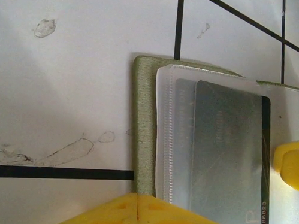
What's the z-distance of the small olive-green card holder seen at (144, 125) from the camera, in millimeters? roughly 104 millimeters
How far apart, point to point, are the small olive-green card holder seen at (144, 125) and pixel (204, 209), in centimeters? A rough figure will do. roughly 5 centimeters
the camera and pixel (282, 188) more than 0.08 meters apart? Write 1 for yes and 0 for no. 1
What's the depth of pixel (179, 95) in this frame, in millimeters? roughly 105 millimeters
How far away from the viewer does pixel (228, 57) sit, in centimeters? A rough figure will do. roughly 14 centimeters
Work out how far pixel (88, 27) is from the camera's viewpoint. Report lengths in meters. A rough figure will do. roughly 0.09 meters
